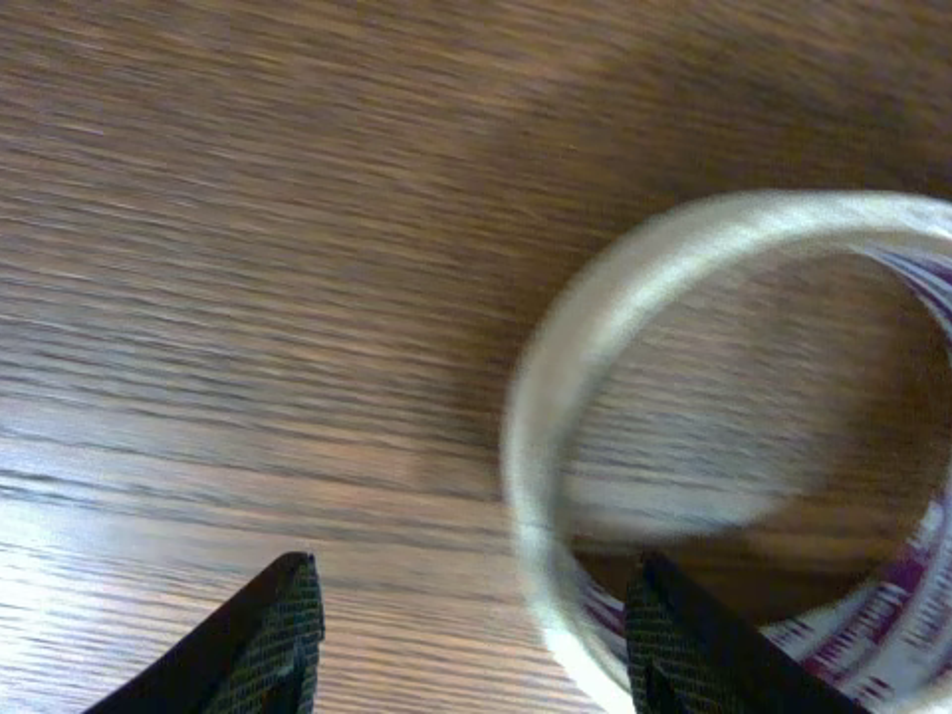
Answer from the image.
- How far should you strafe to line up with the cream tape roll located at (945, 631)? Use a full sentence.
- The lateral move that lines the hand up with the cream tape roll located at (945, 631) is 7.7 centimeters to the right.
